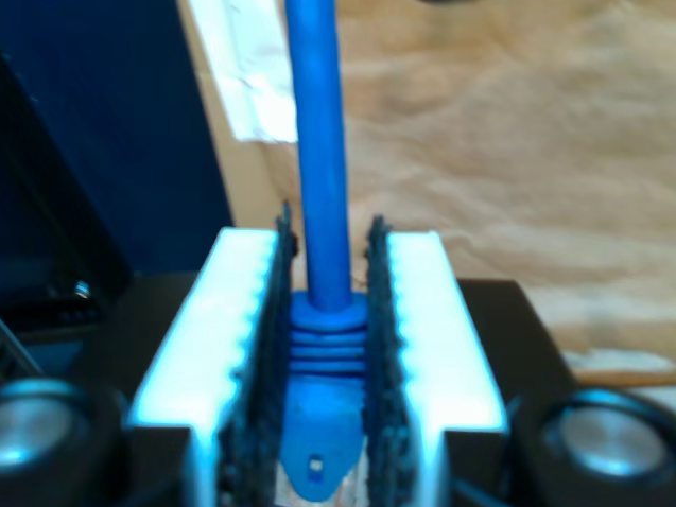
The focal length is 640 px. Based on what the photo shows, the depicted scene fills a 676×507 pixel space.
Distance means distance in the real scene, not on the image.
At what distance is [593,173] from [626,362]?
16.9 cm

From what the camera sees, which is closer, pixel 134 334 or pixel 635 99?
pixel 134 334

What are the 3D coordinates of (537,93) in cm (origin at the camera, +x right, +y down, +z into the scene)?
(11.1, -8.9, 36.2)

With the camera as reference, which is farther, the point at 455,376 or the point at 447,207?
the point at 447,207

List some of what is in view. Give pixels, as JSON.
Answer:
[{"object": "cable", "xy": [317, 158]}]

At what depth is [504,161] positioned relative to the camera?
15.37 inches

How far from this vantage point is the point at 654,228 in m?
0.41

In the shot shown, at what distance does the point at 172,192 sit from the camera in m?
0.52

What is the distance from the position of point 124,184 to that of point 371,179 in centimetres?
22.5

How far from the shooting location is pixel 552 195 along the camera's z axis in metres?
0.40

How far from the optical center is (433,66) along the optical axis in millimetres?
361

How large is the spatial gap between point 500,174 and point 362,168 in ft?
0.28

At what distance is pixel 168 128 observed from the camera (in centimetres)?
48.6

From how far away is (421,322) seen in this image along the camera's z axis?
0.08 m

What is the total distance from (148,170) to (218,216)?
6.5 cm

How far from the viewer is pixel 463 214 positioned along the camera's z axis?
41.7cm

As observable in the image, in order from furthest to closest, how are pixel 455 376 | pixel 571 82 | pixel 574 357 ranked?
pixel 574 357 > pixel 571 82 > pixel 455 376

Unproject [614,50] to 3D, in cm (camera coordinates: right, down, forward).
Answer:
(14.6, -10.7, 34.1)
